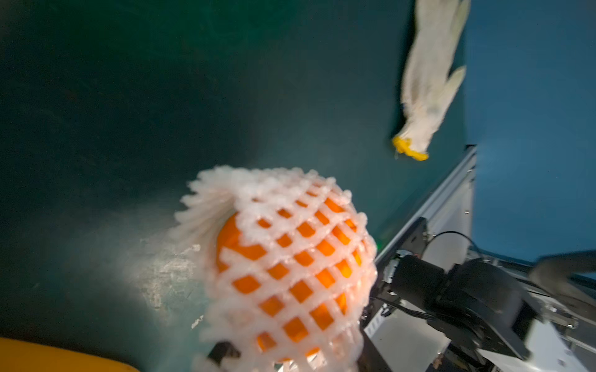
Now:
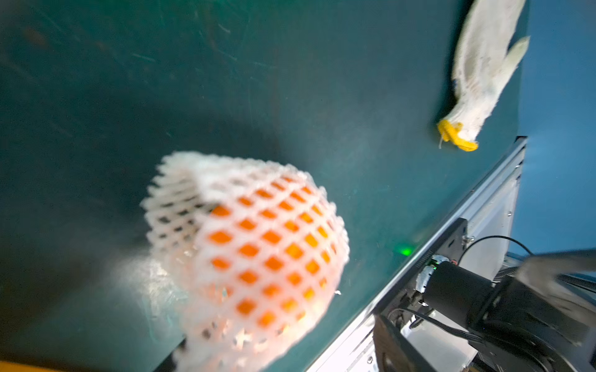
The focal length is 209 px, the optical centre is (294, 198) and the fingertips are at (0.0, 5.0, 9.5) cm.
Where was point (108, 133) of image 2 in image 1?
[123, 161]
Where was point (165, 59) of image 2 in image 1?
[166, 104]
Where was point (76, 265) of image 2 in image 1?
[96, 265]
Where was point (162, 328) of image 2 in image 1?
[163, 317]
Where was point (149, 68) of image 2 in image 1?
[154, 111]
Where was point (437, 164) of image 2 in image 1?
[395, 172]
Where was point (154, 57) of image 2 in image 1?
[158, 103]
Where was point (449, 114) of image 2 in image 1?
[400, 132]
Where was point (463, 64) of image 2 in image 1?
[409, 91]
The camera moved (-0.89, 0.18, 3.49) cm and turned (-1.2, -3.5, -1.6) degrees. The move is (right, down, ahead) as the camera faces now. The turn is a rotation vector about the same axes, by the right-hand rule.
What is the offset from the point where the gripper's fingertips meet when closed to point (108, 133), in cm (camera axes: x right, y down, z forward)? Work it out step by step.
Same point in image 1: (123, 161)
Lens distortion: small
Corrected for the turn = (123, 161) rotated by (1.2, 3.5, 1.6) degrees = (144, 154)
Shift in x = 144 - 108 = 36 px
Pixels from centre = 144 - 294 = -150 px
Depth = (focal length * move right - pixels from centre * move ahead) / shift = (209 * (-0.89) - (-150) * 3.49) / 36 = (-186.01 - (-523.5)) / 36 = 337.49 / 36 = 9.4 cm
Right of the camera = (x - centre x) * depth / focal length = (108 - 294) * 9.4 / 209 = -8.4 cm
Down from the camera = (y - centre y) * depth / focal length = (133 - 198) * 9.4 / 209 = -2.9 cm
Offset = (right, down, depth) - fingertips = (-8.4, -2.9, 9.4) - (0.0, 5.0, 9.5) = (-8.4, -7.9, -0.1) cm
Would closing now pinch that exact spot? no
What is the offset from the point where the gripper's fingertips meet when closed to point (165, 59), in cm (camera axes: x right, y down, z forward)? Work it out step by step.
Same point in image 1: (166, 104)
Lens distortion: small
Corrected for the turn = (166, 104) rotated by (1.2, 3.5, 1.6) degrees = (184, 99)
Shift in y = 99 - 59 = 40 px
Pixels from centre = 99 - 198 = -99 px
Depth = (focal length * move down - pixels from centre * move ahead) / shift = (209 * 0.18 - (-99) * 3.49) / 40 = (37.62 - (-345.51)) / 40 = 383.13 / 40 = 9.6 cm
Right of the camera: about -5.9 cm
Down from the camera: about -6.0 cm
Offset = (right, down, depth) - fingertips = (-5.9, -6.0, 9.6) - (0.0, 5.0, 9.5) = (-5.9, -11.0, 0.1) cm
Would closing now pinch that exact spot? no
